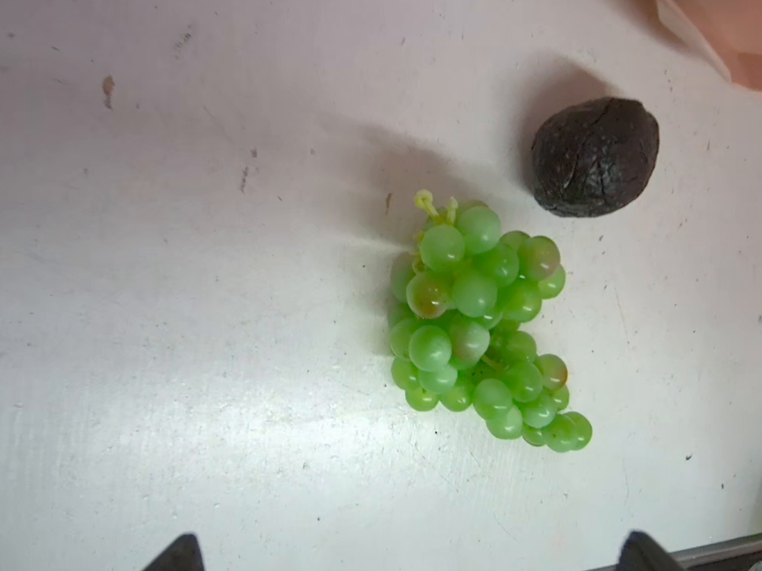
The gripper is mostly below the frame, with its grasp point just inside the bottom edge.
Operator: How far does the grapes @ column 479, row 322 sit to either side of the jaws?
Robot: Right: 3.4cm
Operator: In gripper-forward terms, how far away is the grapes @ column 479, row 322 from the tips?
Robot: 11.3cm
